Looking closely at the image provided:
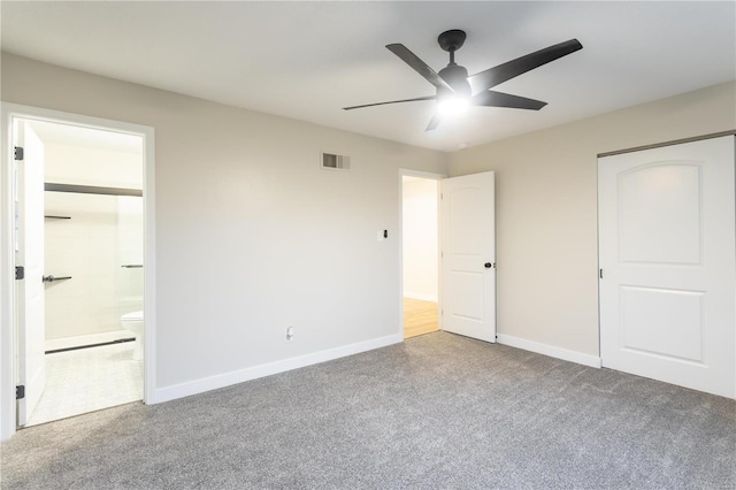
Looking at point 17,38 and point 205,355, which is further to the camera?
point 205,355

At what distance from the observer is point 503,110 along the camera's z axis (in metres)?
3.29

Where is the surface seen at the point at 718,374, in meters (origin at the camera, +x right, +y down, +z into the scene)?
(2.84, 1.05, 2.81)

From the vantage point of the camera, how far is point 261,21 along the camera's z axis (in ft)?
6.38

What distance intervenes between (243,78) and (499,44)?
72.0 inches

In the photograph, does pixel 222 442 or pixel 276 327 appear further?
pixel 276 327

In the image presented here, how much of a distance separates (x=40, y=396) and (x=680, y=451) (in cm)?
464

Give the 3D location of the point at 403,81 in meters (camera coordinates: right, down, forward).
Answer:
(0.27, -1.24, 2.64)

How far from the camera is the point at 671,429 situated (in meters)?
2.33

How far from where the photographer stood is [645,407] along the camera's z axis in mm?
2631

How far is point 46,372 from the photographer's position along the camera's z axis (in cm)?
343

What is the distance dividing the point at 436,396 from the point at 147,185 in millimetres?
2871

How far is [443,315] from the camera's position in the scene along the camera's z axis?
16.0 ft

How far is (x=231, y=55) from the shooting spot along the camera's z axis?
2.31 metres

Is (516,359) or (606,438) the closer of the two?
(606,438)

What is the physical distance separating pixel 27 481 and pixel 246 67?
2.78 m

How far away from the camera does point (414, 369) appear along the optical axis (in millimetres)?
3434

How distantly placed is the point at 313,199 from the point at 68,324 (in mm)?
3480

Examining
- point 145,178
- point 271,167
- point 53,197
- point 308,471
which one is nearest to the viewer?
point 308,471

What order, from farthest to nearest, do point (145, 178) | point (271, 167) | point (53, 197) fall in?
point (53, 197), point (271, 167), point (145, 178)

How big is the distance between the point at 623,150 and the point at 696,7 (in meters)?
1.65

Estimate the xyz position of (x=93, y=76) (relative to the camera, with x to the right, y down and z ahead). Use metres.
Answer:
(-2.01, -1.23, 2.55)

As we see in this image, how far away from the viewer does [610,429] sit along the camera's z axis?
2332 mm
